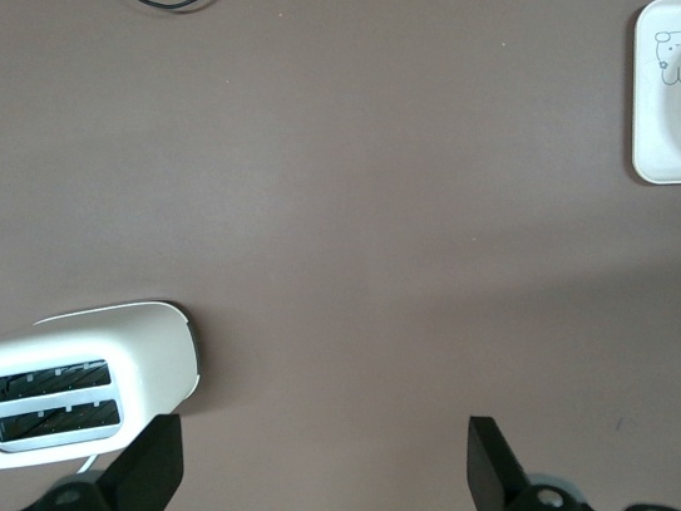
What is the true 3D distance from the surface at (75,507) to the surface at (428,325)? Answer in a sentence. My estimate is 55.0 centimetres.
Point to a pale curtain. I don't see the pale curtain anywhere in the frame.
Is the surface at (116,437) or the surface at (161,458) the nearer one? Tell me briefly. Closer: the surface at (161,458)
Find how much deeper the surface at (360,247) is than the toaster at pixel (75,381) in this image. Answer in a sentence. The surface at (360,247) sits 9.4 centimetres further back.
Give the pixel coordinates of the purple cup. I can't see the purple cup here.
